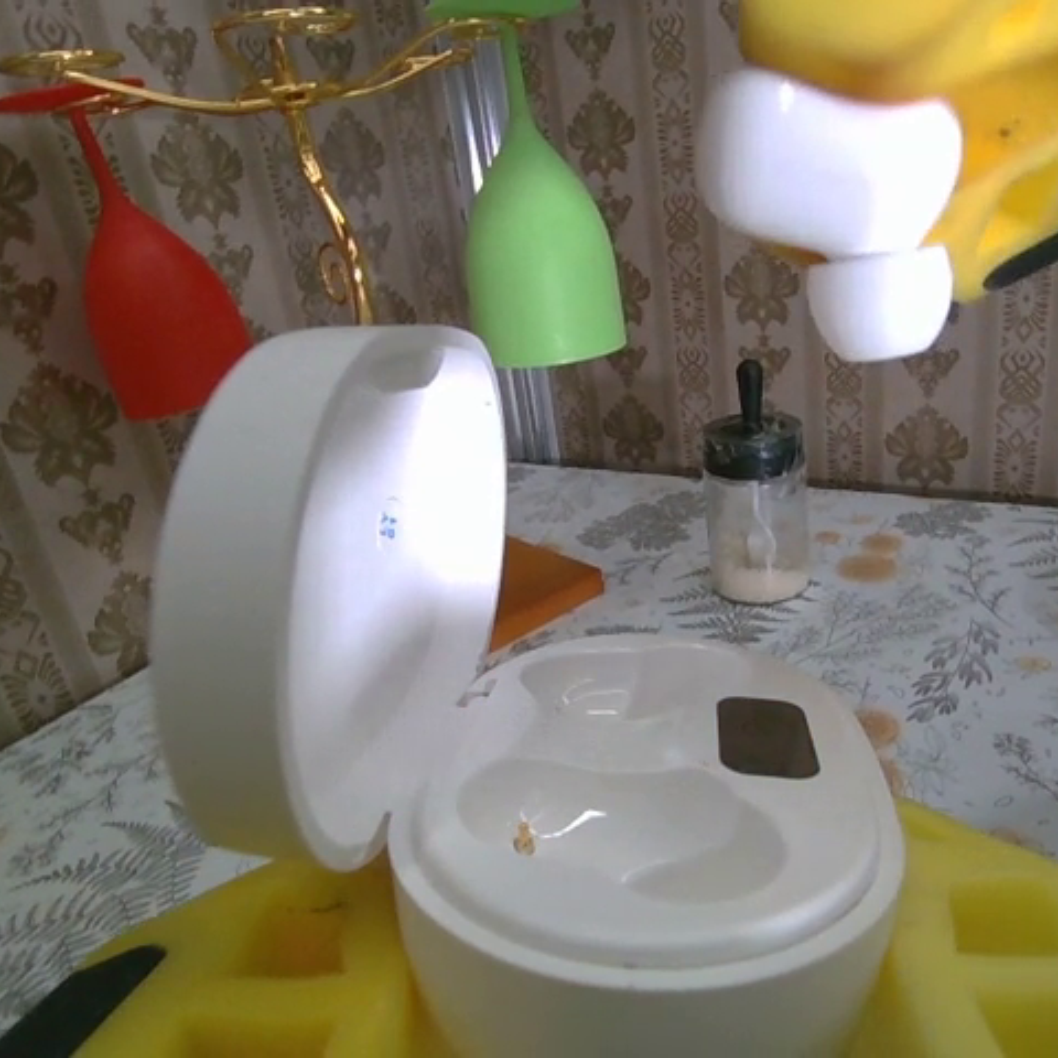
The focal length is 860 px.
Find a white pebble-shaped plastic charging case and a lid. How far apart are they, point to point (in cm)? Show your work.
White pebble-shaped plastic charging case: pixel (616, 891), depth ≈ 5.4 cm
Lid: pixel (327, 589), depth ≈ 6.7 cm
Offset in the image plane ≈ 2.9 cm
Depth offset = 6.7 - 5.4 = 1.3 cm
Distance = sqrt(offset in the image plane^2 + depth offset^2) = sqrt(2.9^2 + 1.3^2) = 3.2 cm
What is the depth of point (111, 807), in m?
0.423
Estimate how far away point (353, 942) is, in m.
0.061
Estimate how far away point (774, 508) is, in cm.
52.4
